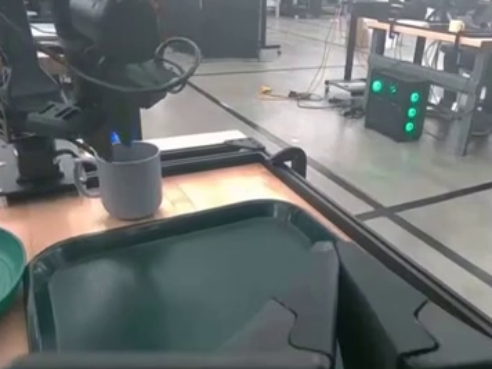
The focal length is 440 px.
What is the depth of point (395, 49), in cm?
418.4
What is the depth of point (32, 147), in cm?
66.8
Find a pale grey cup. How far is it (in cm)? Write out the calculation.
Location: (130, 173)
Edges: (118, 144), (118, 217)
Apparent size = 217 - 144 = 73 px
Physical size ≈ 10.7 cm
Distance = focal length · physical size / apparent size = 440 · 10.7 / 73 = 64.5 cm
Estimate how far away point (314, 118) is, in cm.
403.4
